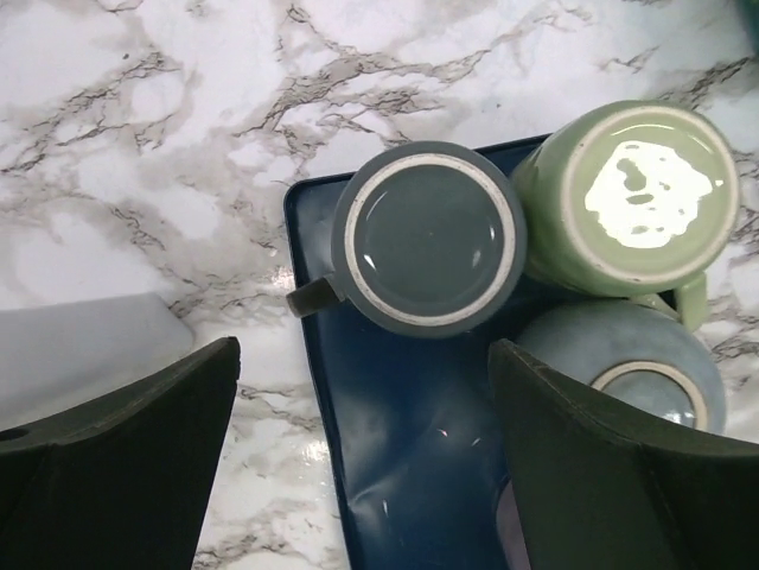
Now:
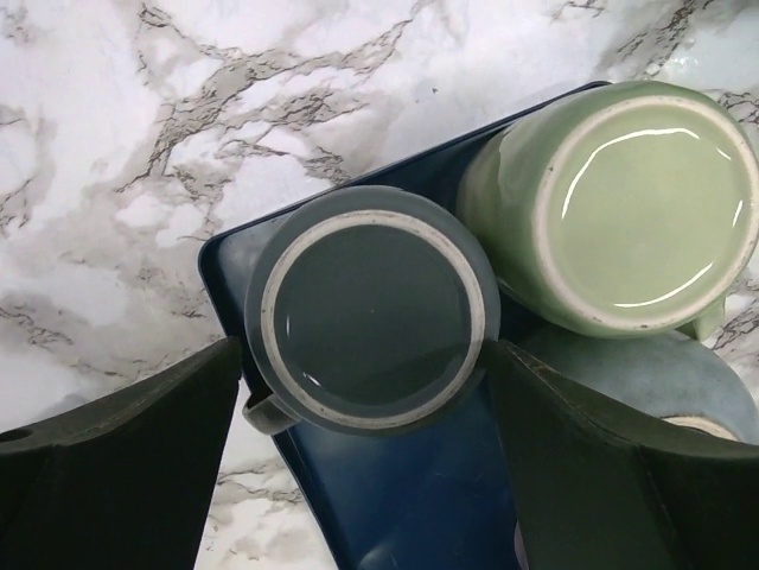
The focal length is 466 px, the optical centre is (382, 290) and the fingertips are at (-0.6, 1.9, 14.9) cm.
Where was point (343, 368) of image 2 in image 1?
[397, 268]
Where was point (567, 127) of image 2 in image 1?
[597, 118]
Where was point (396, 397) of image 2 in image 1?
[431, 299]
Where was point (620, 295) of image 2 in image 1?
[621, 252]
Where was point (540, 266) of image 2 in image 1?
[562, 218]
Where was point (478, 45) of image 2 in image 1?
[538, 78]
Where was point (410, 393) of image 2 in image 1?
[443, 300]
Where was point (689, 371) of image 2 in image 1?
[668, 333]
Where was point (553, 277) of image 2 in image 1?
[571, 228]
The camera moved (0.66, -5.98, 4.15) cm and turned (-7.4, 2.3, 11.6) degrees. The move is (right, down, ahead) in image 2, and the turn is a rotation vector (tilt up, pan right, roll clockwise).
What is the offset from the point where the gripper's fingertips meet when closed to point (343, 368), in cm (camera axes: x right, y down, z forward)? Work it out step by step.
Same point in image 1: (397, 268)
Lens distortion: small
Corrected for the turn = (397, 268) rotated by (7.4, -2.3, -11.6) degrees = (368, 207)
Disparity in y = 207 - 368 = -161 px
Pixels from centre = 207 - 290 = -83 px
Depth = (focal length · move down - pixels from centre · move ahead) / disparity = (466 · (-5.98) - (-83) · 4.15) / (-161) = (-2786.68 - (-344.45)) / (-161) = -2442.23 / (-161) = 15.2 cm
Right of the camera = (x - centre x) · depth / focal length = (343 - 382) · 15.2 / 466 = -1.3 cm
Down from the camera = (y - centre y) · depth / focal length = (368 - 290) · 15.2 / 466 = 2.5 cm
Offset = (right, down, depth) - fingertips = (-1.3, 2.5, 15.2) - (-0.6, 1.9, 14.9) = (-0.7, 0.6, 0.3) cm
Would the fingertips close on that exact spot? yes
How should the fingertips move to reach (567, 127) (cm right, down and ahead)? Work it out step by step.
Same point in image 1: (597, 118)
Lens distortion: small
Corrected for the turn = (597, 118) rotated by (7.4, -2.3, -11.6) degrees = (541, 9)
Disparity in y = 9 - 127 = -118 px
Pixels from centre = 9 - 290 = -281 px
Depth = (focal length · move down - pixels from centre · move ahead) / disparity = (466 · (-5.98) - (-281) · 4.15) / (-118) = (-2786.68 - (-1166.15)) / (-118) = -1620.53 / (-118) = 13.7 cm
Right of the camera = (x - centre x) · depth / focal length = (567 - 382) · 13.7 / 466 = 5.4 cm
Down from the camera = (y - centre y) · depth / focal length = (127 - 290) · 13.7 / 466 = -4.8 cm
Offset = (right, down, depth) - fingertips = (5.4, -4.8, 13.7) - (-0.6, 1.9, 14.9) = (6.0, -6.7, -1.2) cm
Would the fingertips close on that exact spot? no
